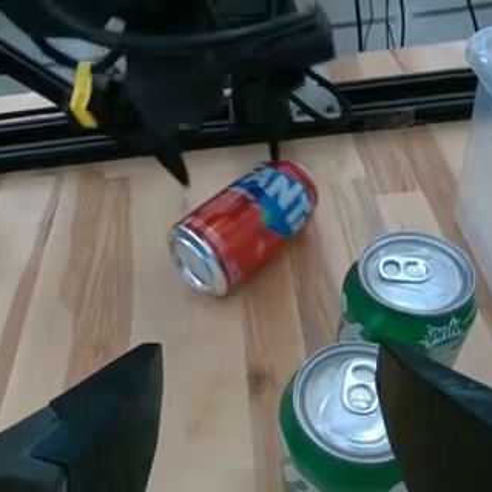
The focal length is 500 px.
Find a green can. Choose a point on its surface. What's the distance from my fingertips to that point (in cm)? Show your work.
Where the fingertips would meet: pixel (270, 366), depth ≈ 10.9 cm
Green can: pixel (409, 283), depth ≈ 23.8 cm
Forward = object depth - fingertip depth = 23.8 - 10.9 = 12.9 cm
Right of the fingertips ≈ 7.9 cm
Down from the fingertips ≈ -1.8 cm
Distance = sqrt(forward^2 + right^2 + down^2) = sqrt(12.9^2 + 7.9^2 + (-1.8)^2) = 15.2 cm
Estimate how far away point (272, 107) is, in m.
0.339
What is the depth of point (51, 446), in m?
0.062
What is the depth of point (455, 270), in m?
0.241
